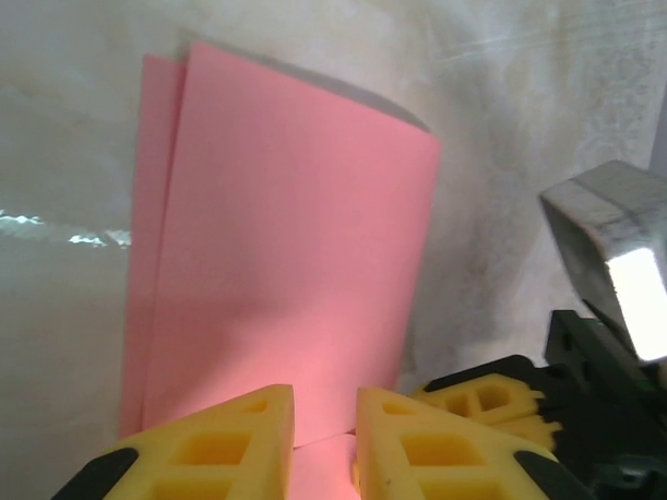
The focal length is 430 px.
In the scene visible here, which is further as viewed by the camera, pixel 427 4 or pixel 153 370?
pixel 427 4

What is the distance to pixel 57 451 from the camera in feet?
0.252

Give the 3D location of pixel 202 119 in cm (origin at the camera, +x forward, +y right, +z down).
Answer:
(8.7, -2.7, -2.7)

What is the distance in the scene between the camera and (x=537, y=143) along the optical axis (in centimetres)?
22.4

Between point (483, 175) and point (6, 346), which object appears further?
point (483, 175)

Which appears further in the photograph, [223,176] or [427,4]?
[427,4]

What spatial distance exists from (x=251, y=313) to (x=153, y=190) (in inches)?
1.51

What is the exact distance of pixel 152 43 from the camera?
77mm

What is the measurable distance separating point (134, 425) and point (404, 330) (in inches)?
3.85

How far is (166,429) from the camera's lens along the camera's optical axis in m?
0.069

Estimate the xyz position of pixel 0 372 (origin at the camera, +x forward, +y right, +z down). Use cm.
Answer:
(6.8, -5.5, 2.0)

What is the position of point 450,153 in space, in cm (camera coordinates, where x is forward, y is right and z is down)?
(16.1, 4.3, -3.6)

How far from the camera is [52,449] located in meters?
0.076

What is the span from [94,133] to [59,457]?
0.059 meters

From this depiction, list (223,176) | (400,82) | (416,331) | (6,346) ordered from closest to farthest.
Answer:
(6,346) < (223,176) < (400,82) < (416,331)

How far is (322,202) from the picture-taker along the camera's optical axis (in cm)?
11.6

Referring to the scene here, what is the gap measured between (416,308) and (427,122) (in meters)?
0.067

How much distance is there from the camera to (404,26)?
12.9cm

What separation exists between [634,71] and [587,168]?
0.127m

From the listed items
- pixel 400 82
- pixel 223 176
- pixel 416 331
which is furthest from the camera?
pixel 416 331

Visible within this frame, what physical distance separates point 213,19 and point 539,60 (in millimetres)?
180

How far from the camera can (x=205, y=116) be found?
0.087 meters

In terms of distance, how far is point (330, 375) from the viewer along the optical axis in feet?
0.429
